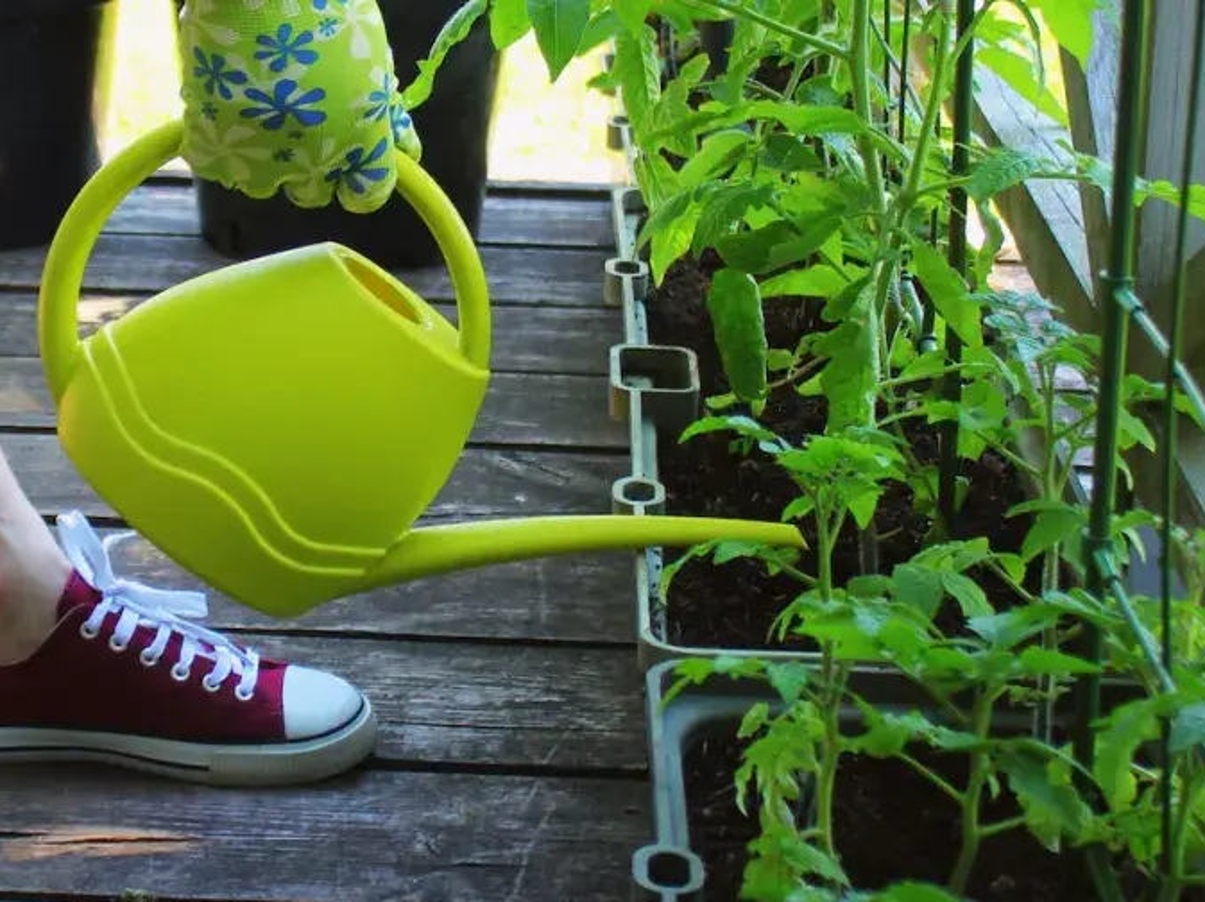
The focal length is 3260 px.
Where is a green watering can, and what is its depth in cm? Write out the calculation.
Location: (299, 410)
Edge pixels: (40, 314), (801, 543)
Span in the image = √((801 - 40)² + (543 - 314)²) = 795 px
Real span ≈ 39.6 cm
Depth = focal length × real span / span in the image = 3260 × 39.6 / 795 = 162.4 cm
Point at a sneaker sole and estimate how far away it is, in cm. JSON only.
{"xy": [144, 752], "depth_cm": 187.9}
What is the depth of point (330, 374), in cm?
162.2
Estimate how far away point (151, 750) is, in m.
1.877
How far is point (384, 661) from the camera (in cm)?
202.1
